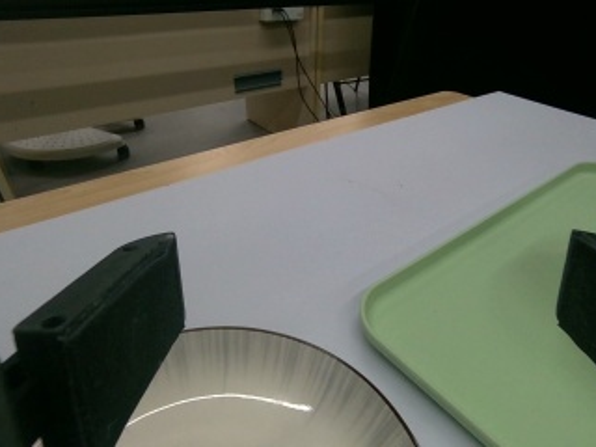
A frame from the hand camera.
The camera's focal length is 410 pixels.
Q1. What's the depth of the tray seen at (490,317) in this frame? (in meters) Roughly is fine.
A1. 0.25 m.

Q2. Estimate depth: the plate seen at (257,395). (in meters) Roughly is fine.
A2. 0.20 m.

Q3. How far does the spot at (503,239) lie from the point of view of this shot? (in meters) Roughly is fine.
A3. 0.32 m.

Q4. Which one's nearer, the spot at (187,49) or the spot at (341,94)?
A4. The spot at (187,49).

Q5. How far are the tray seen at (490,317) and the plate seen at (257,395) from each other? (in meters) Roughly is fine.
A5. 0.15 m.

